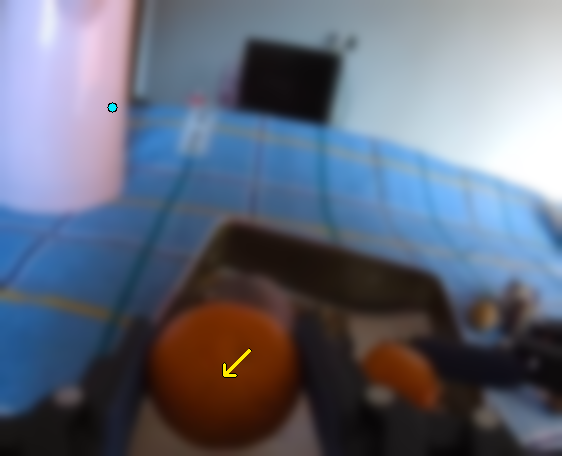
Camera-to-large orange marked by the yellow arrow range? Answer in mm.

88mm

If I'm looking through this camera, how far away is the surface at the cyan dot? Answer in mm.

285mm

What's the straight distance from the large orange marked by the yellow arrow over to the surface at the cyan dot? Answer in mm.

275mm

